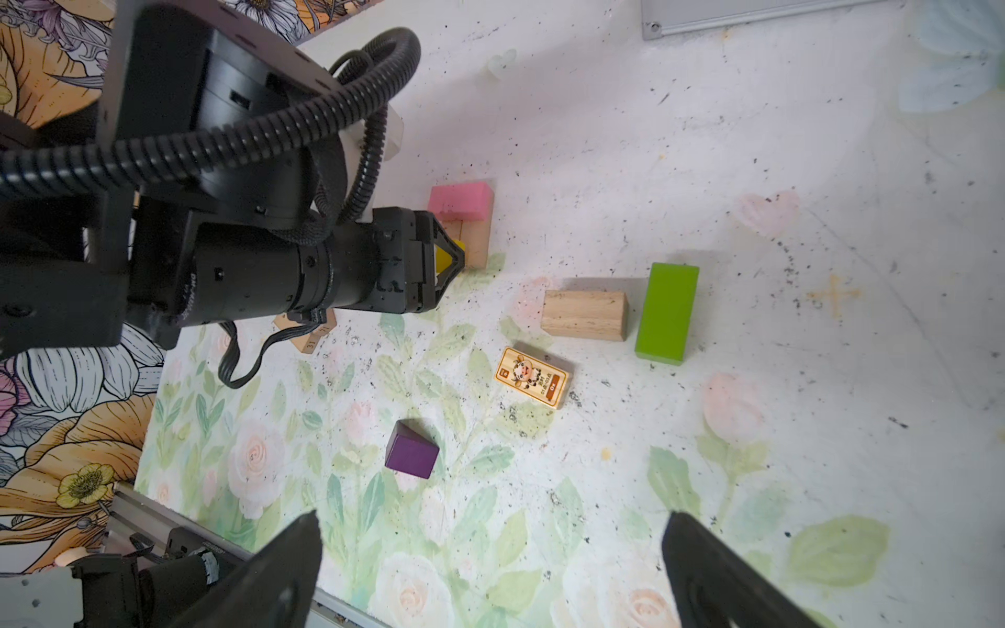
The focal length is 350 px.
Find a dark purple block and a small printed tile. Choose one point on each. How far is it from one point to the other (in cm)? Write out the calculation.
Dark purple block: pixel (411, 450), depth ≈ 31.6 cm
Small printed tile: pixel (533, 378), depth ≈ 28.2 cm
Offset in the image plane ≈ 12.3 cm
Depth offset = 31.6 - 28.2 = 3.4 cm
Straight-line distance = √(offset in the image plane² + depth offset²) = √(12.3² + 3.4²) = 12.8 cm
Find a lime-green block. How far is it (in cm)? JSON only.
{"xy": [666, 312], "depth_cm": 23.5}
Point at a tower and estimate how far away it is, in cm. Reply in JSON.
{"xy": [461, 217], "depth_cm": 33.7}
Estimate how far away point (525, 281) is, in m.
0.317
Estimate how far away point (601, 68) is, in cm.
32.4
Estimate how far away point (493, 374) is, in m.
0.315
